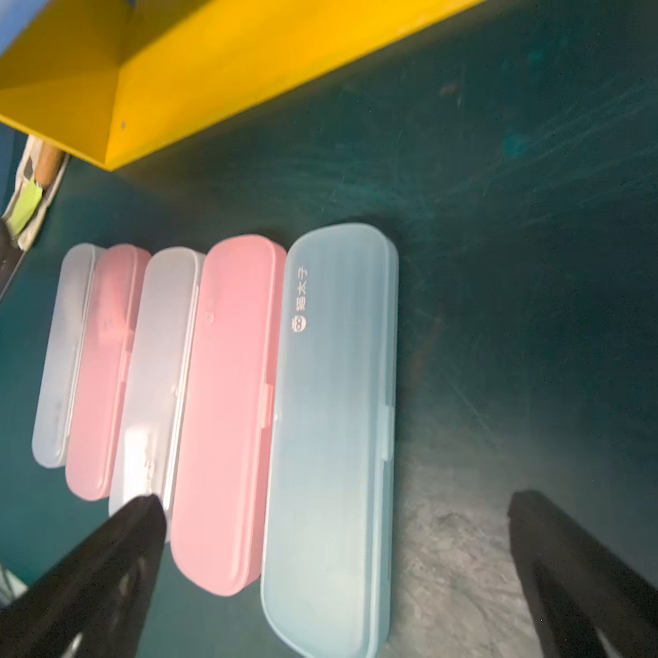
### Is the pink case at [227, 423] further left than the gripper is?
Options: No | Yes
Yes

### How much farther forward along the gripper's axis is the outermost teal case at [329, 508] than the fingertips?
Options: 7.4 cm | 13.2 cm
7.4 cm

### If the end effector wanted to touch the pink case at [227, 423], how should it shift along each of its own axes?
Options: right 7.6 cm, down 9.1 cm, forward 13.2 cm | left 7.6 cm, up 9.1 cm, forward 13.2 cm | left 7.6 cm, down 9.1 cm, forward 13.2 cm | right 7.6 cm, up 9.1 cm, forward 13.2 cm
left 7.6 cm, down 9.1 cm, forward 13.2 cm

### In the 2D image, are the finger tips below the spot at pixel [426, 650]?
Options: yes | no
no

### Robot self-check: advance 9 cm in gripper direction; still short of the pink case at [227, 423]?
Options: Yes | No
Yes

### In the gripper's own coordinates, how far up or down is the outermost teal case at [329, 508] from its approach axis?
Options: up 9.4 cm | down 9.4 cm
down 9.4 cm

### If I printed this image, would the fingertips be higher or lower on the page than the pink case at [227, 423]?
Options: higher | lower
lower

